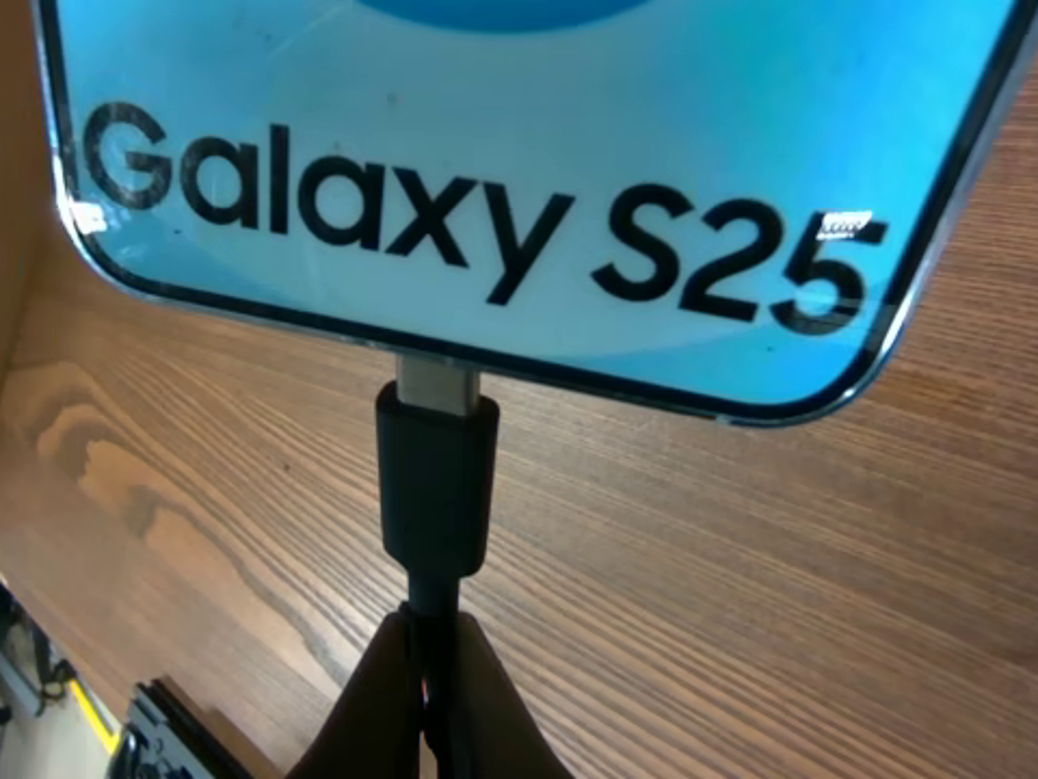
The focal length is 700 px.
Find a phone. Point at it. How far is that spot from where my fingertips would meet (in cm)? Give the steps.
Where the fingertips would meet: pixel (430, 645), depth ~ 9.5 cm
Phone: pixel (608, 197), depth ~ 5.0 cm
Forward = object depth - fingertip depth = 5.0 - 9.5 = -4.5 cm
Right of the fingertips ~ 1.3 cm
Down from the fingertips ~ -4.8 cm
Total distance = sqrt(forward**2 + right**2 + down**2) = sqrt((-4.5)**2 + 1.3**2 + (-4.8)**2) = 6.7 cm
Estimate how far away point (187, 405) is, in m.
0.558
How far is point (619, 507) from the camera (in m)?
0.339
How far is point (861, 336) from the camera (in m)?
0.049
